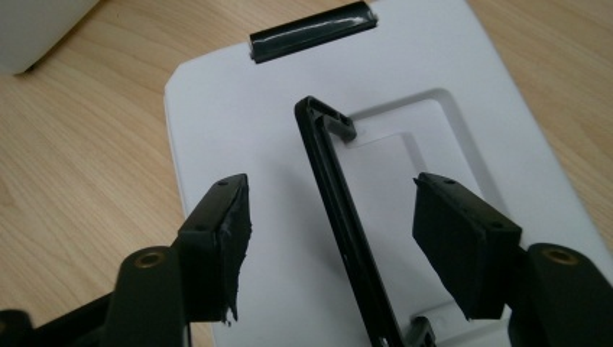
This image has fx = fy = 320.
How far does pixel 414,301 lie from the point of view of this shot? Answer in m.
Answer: 0.134
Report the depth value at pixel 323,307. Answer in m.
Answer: 0.136
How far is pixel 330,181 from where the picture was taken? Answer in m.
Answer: 0.103
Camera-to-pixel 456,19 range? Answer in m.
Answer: 0.163
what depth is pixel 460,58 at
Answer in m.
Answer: 0.158
